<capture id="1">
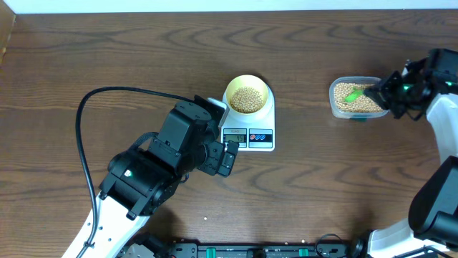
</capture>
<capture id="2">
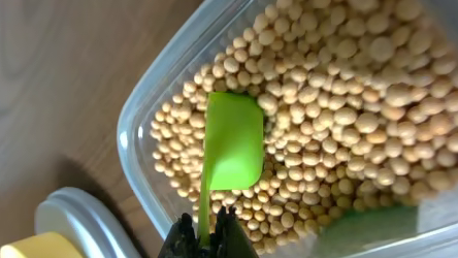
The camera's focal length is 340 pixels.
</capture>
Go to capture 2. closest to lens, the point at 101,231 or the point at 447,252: The point at 447,252
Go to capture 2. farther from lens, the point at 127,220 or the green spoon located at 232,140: The point at 127,220
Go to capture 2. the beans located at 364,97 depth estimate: 128 millimeters
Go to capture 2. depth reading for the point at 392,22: 111 millimeters
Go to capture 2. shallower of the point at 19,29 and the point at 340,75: The point at 340,75
